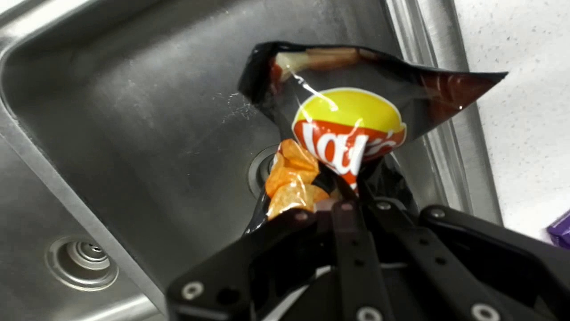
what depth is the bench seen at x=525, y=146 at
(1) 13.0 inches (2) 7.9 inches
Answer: 1
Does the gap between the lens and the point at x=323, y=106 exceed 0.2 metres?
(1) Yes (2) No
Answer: 2
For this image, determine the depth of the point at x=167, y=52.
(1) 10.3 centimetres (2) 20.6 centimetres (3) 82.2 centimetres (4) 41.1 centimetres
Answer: 4
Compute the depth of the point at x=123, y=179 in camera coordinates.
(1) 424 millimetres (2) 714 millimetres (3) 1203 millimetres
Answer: 1
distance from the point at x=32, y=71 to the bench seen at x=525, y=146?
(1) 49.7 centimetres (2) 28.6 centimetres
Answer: 1
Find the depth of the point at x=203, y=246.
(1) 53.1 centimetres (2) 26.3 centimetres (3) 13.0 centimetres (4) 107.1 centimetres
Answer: 1
